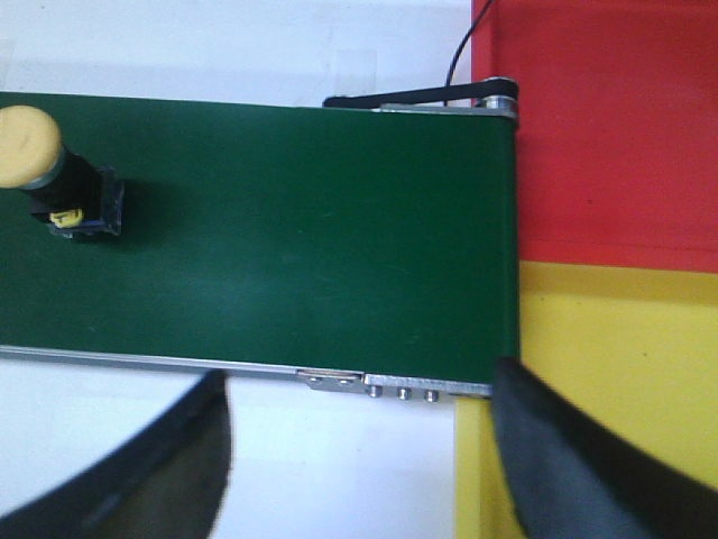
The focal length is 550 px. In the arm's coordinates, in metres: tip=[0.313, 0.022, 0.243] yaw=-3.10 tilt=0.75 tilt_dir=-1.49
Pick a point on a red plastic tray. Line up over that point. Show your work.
Red plastic tray: pixel (617, 78)
Where the gripper would land: (383, 457)
Gap right in the image: about 0.175 m
Gap up in the image: about 0.252 m
Image right, in the arm's axes = (cos(yaw), sin(yaw)) = (cos(-3.10), sin(-3.10)) = (-0.999, -0.042)
Image up, in the arm's axes = (-sin(yaw), cos(yaw)) = (0.042, -0.999)
Move = gap right * image right + gap up * image up = 0.175 * (-0.999, -0.042) + 0.252 * (0.042, -0.999) = (-0.164, -0.259) m
New position = tip + move = (0.313, 0.022) + (-0.164, -0.259) = (0.149, -0.237) m
Length of the move = sqrt((-0.164)^2 + (-0.259)^2) = 0.307 m
Lined up already (within 0.02 m)? 0.307 >= 0.02, so no
